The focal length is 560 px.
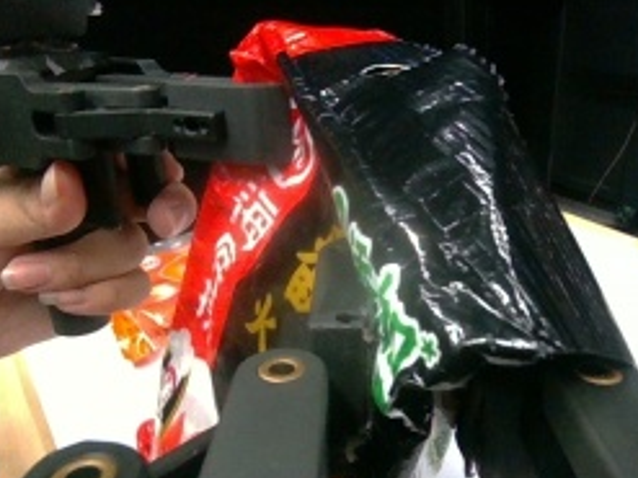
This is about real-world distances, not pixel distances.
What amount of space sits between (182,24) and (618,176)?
1242 millimetres

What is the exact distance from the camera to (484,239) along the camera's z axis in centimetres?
7.6

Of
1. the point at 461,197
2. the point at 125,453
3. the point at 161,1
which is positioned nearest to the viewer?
the point at 125,453

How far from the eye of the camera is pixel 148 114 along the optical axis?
17.2 centimetres

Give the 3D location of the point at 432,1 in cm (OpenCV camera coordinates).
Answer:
(30.9, -64.3, 152.1)

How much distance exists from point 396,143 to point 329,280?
0.084 ft

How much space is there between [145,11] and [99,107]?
1.057m

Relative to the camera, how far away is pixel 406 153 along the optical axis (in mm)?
91

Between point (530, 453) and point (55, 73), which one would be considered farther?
point (55, 73)

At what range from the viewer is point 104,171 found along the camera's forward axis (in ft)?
0.642

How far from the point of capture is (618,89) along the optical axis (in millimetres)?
1440

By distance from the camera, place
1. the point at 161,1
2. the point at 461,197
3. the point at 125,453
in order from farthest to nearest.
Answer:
the point at 161,1
the point at 461,197
the point at 125,453

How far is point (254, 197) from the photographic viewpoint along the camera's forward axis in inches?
6.95

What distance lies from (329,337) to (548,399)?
0.029m

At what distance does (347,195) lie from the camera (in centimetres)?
9.1

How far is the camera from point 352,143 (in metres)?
0.096

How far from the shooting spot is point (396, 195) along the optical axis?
8.5cm

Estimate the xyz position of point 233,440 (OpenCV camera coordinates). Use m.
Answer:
(-0.009, 0.022, 0.060)

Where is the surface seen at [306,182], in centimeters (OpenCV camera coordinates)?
(-0.3, -1.6, 15.9)

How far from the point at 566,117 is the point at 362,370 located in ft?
5.500

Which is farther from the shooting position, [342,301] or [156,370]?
[156,370]

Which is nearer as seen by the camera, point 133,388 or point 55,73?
point 55,73
